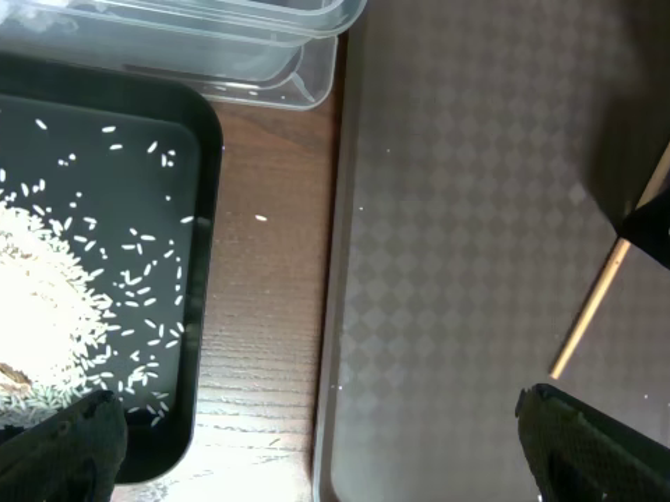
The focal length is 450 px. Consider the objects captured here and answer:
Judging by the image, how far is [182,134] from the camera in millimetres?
240

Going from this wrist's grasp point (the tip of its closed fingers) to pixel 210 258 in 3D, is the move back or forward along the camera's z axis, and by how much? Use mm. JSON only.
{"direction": "forward", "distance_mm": 138}

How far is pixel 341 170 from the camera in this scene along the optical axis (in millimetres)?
267

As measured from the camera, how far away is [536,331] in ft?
1.025

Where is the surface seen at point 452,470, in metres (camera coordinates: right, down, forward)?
(0.077, 0.144, 0.298)

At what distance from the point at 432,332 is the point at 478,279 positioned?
4.6cm

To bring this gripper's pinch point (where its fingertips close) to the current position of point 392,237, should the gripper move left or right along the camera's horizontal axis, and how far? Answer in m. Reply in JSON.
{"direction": "right", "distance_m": 0.040}

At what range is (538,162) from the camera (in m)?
0.306

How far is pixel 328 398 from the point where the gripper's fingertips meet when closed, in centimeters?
18.4

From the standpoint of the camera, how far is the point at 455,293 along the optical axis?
0.293 metres

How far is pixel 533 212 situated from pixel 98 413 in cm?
28.9

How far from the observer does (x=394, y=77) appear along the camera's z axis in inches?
10.77

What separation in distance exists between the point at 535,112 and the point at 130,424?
312mm

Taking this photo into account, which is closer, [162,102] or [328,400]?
[162,102]

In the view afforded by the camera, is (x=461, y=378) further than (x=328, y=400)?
Yes

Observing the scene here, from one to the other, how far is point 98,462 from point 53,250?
0.173 meters

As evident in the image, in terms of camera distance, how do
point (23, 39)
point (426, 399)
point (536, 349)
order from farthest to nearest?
point (536, 349) > point (426, 399) > point (23, 39)

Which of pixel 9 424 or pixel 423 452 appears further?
pixel 423 452

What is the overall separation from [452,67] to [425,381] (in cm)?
19.8

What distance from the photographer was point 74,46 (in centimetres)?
21.3

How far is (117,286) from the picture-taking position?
0.766 feet

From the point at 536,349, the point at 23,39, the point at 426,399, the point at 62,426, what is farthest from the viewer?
the point at 536,349

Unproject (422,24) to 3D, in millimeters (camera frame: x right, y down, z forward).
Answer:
(53, -138, 277)

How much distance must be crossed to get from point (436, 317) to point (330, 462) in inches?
4.33

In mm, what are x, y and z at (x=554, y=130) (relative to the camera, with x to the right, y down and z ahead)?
(147, -81, 309)

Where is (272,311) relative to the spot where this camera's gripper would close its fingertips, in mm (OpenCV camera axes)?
(-31, 1, 165)

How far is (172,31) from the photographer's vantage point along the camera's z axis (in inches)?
7.10
